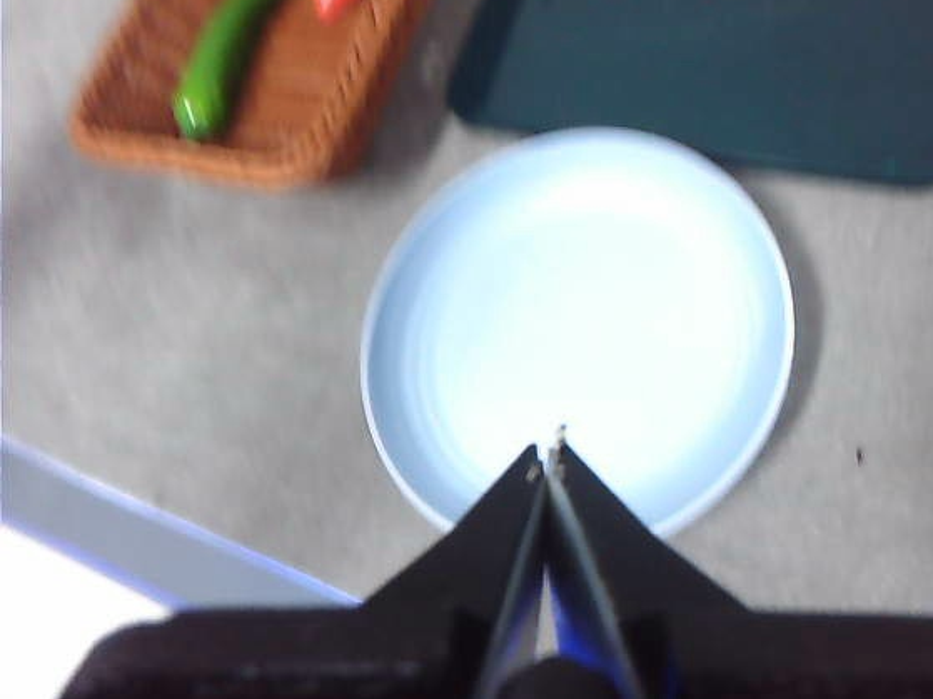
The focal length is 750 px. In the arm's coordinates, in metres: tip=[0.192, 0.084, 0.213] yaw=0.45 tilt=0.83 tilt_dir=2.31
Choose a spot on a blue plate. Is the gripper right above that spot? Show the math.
Blue plate: pixel (591, 282)
Spot straight below the gripper: (697, 588)
Offset right in the image ~ -0.040 m
Offset up in the image ~ 0.138 m
Image right, in the arm's axes = (cos(yaw), sin(yaw)) = (cos(0.45), sin(0.45)) = (0.900, 0.435)
Image up, in the arm's axes = (-sin(yaw), cos(yaw)) = (-0.435, 0.900)
Move = offset right * image right + offset up * image up = -0.040 * (0.900, 0.435) + 0.138 * (-0.435, 0.900) = (-0.096, 0.107) m
Goal = tip + move = (0.192, 0.084) + (-0.096, 0.107) = (0.096, 0.191) m
Distance to move = sqrt((-0.096)**2 + 0.107**2) = 0.144 m
Lined up (within 0.02 m)? 0.144 >= 0.02, so no
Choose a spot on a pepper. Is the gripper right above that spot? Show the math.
Pepper: pixel (202, 102)
Spot straight below the gripper: (697, 588)
Offset right in the image ~ -0.255 m
Offset up in the image ~ 0.262 m
Image right, in the arm's axes = (cos(yaw), sin(yaw)) = (cos(0.45), sin(0.45)) = (0.900, 0.435)
Image up, in the arm's axes = (-sin(yaw), cos(yaw)) = (-0.435, 0.900)
Move = offset right * image right + offset up * image up = -0.255 * (0.900, 0.435) + 0.262 * (-0.435, 0.900) = (-0.343, 0.125) m
Goal = tip + move = (0.192, 0.084) + (-0.343, 0.125) = (-0.151, 0.209) m
Distance to move = sqrt((-0.343)**2 + 0.125**2) = 0.365 m
Lined up (within 0.02 m)? 0.365 >= 0.02, so no
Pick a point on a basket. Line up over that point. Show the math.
Basket: pixel (302, 102)
Spot straight below the gripper: (697, 588)
Offset right in the image ~ -0.210 m
Offset up in the image ~ 0.274 m
Image right, in the arm's axes = (cos(yaw), sin(yaw)) = (cos(0.45), sin(0.45)) = (0.900, 0.435)
Image up, in the arm's axes = (-sin(yaw), cos(yaw)) = (-0.435, 0.900)
Move = offset right * image right + offset up * image up = -0.210 * (0.900, 0.435) + 0.274 * (-0.435, 0.900) = (-0.308, 0.155) m
Goal = tip + move = (0.192, 0.084) + (-0.308, 0.155) = (-0.116, 0.239) m
Distance to move = sqrt((-0.308)**2 + 0.155**2) = 0.345 m
Lined up to begin with (within 0.02 m)? 0.345 >= 0.02, so no
